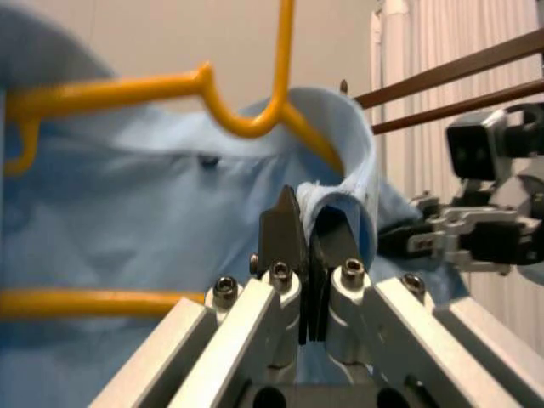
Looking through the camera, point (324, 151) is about 18 centimeters away.
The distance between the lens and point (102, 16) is 60 centimeters.
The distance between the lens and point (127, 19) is 63 centimeters.
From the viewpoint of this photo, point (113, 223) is 17 centimeters away.
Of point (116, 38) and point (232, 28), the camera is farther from point (232, 28).
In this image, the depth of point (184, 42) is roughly 71 centimeters.
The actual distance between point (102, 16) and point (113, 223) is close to 60 centimeters.
